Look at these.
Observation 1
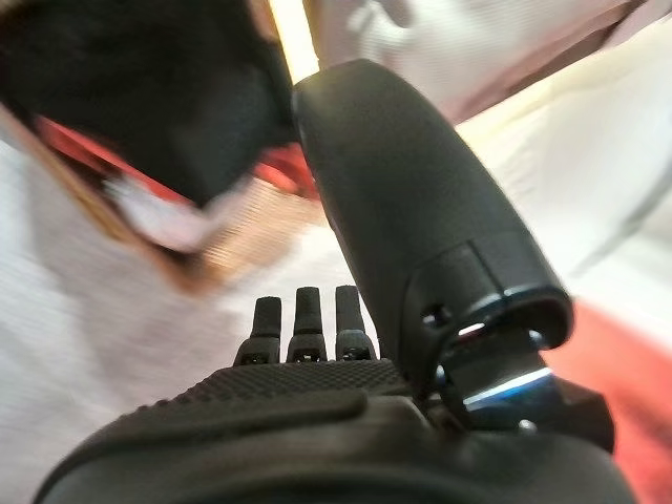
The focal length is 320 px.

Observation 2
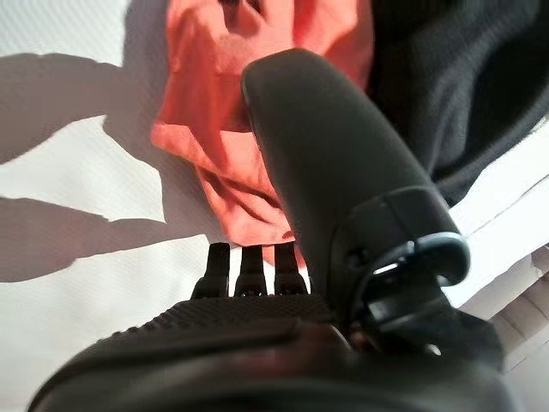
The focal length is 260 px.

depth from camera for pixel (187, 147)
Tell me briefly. The estimated depth of pixel (187, 147) from the camera is 13.0 centimeters.
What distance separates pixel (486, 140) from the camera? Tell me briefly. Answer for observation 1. The z-distance from the camera to pixel (486, 140) is 113.4 centimeters.
